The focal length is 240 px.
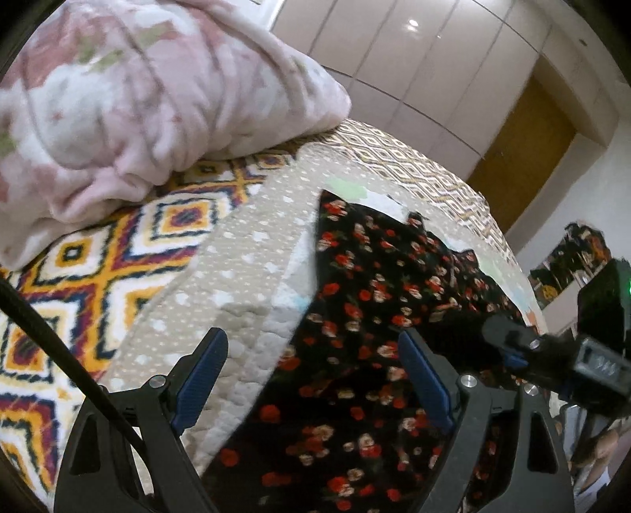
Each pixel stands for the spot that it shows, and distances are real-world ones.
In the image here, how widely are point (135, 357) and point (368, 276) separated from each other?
9.57 inches

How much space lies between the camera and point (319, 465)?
13.2 centimetres

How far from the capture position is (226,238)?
0.828 feet

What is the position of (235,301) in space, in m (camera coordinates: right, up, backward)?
(-0.070, -0.033, -0.207)

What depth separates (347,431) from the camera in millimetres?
157

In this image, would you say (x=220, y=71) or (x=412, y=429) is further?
(x=220, y=71)

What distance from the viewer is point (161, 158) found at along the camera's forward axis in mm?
217

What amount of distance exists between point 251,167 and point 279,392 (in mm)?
370

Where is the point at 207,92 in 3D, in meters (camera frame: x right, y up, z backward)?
(-0.121, 0.195, -0.205)

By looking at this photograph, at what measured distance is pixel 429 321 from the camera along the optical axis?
0.792 ft

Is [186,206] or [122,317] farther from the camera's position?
[186,206]

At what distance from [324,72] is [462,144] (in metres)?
1.880

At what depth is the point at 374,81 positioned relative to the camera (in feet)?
5.022

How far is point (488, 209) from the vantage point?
1.053 metres

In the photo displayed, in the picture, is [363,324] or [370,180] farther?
[370,180]

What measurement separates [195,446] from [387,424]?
15.3 centimetres

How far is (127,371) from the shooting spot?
0.128 metres
